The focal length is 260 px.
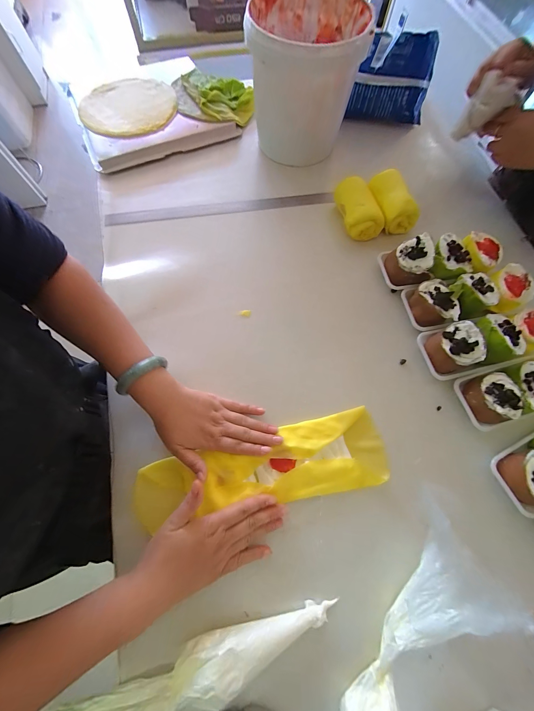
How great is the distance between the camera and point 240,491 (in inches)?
13.73

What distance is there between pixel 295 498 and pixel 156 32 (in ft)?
7.59

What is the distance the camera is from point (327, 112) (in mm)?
530

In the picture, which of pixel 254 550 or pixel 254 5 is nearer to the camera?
pixel 254 550

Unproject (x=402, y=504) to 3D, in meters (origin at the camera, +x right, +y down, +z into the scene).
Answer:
(0.185, 0.203, 0.360)

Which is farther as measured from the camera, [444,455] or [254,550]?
[444,455]

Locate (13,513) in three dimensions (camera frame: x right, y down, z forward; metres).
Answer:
(-0.203, 0.127, 0.212)

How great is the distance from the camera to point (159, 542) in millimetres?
283

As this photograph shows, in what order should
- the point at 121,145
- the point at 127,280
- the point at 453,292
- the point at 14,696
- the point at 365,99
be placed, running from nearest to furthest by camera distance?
1. the point at 14,696
2. the point at 453,292
3. the point at 127,280
4. the point at 121,145
5. the point at 365,99

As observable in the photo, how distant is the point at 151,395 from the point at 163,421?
36mm

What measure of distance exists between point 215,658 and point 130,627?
0.319ft

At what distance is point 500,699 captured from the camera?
0.30 m

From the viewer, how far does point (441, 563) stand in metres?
0.28

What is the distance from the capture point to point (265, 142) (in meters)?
0.67

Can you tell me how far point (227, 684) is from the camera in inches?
10.37

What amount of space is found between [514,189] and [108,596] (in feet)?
2.91

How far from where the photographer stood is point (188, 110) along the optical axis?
0.58 meters

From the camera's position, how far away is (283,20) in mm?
505

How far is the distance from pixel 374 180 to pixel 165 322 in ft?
1.50

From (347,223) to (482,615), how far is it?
0.55 meters

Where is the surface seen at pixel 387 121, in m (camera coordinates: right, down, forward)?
(0.294, -0.571, 0.644)

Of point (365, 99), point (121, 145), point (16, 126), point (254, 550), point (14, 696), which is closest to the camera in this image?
point (14, 696)

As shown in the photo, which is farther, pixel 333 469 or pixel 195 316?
pixel 195 316
